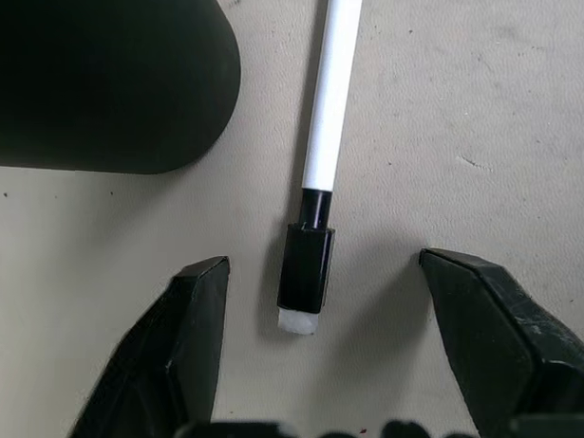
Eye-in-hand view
depth from camera for the surface at (218, 131)
Answer in cm. Number only. 11.1
What's nearer the camera in this picture, the surface at (374, 357) or the surface at (8, 184)? surface at (374, 357)
Looking at this photo, what's the depth of the surface at (236, 144)? Answer in cm. Number only. 11.2
how far is the surface at (321, 261) from the surface at (236, 144) in real life
Answer in cm. Number only. 4.3
Compare the depth of the surface at (321, 261) and the surface at (172, 304). Which is farther? surface at (321, 261)
please estimate depth for the surface at (507, 118)
Answer in cm. Number only. 9.9
